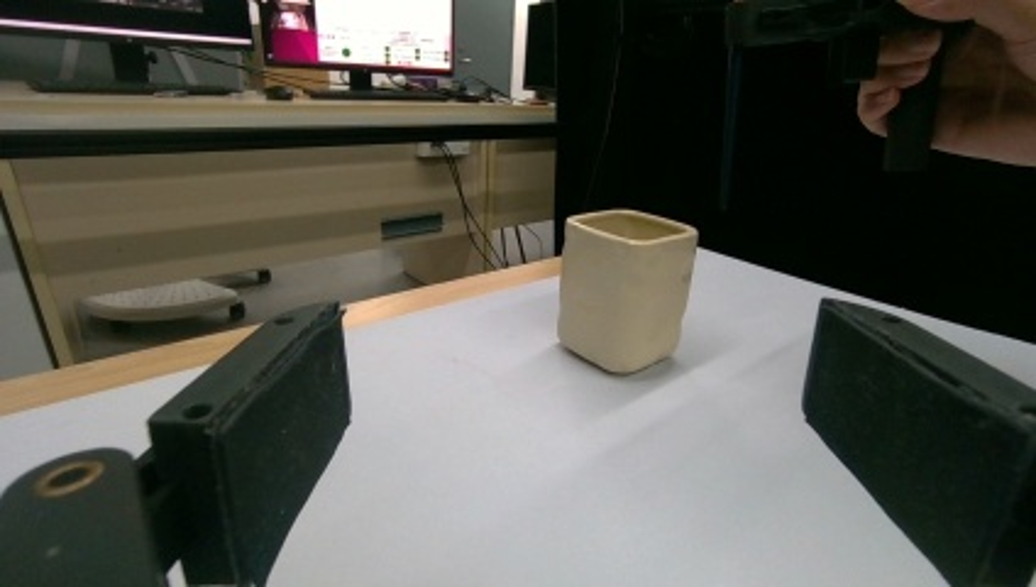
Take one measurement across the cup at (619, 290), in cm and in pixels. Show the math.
Actual size: about 9.4 cm
Edges: (561, 281), (684, 302)
Size in the image = sqrt((684 - 561)^2 + (302 - 281)^2) = 125 px
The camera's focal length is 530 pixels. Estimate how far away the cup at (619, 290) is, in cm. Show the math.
Distance from the camera = focal length * actual size / size in the image = 530 * 9.4 / 125 = 39.9 cm
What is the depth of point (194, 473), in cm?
6.0
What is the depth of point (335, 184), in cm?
147.1
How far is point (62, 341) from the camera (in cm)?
117.8
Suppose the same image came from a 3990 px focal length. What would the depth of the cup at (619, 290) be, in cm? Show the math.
Distance from the camera = focal length * actual size / size in the image = 3990 * 9.4 / 125 = 300.0 cm
